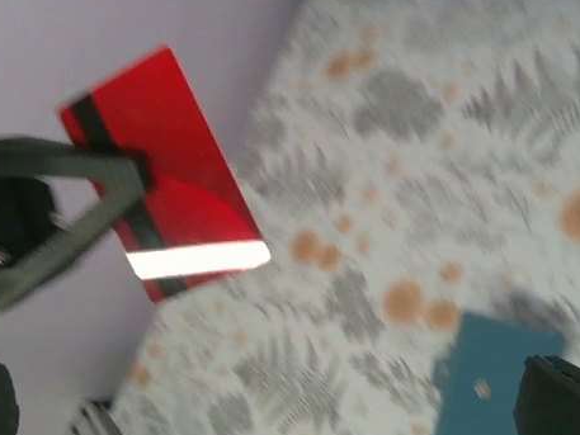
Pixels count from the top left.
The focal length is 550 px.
Is the red credit card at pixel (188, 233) left or right of the robot hand?
left
How far in front of the tool tip does the red credit card sit along the gripper's pointing direction, ignoring sideways offset? (in meters)
about 0.104 m
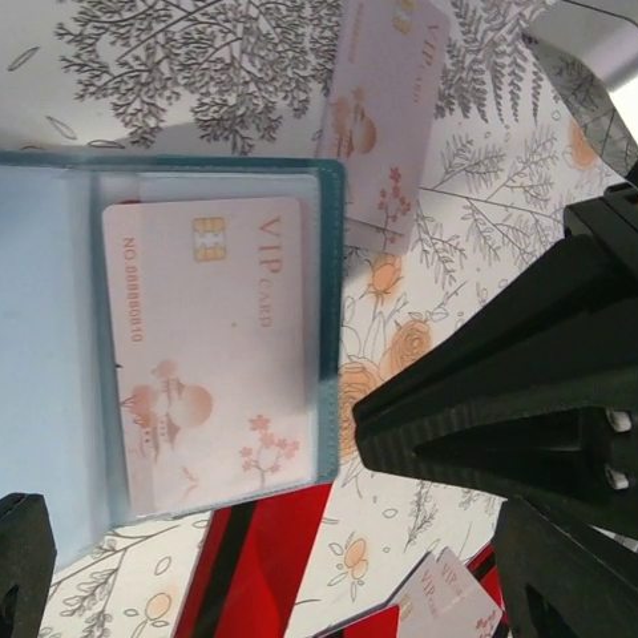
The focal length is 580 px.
Is the pale pink VIP card at pixel (202, 255) left or right of the robot hand?
left
How far in front of the tool tip does the pale pink VIP card at pixel (202, 255) sit along the gripper's pointing direction, ignoring sideways offset? (in meters)
about 0.073 m
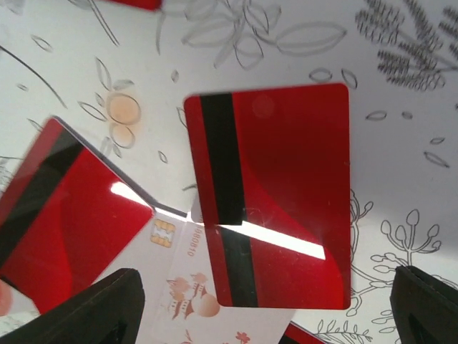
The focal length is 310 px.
How far in front of the tool tip does the red credit card at pixel (270, 134) sit along the gripper's pointing direction, ignoring sideways offset? (in meters)
about 0.027 m
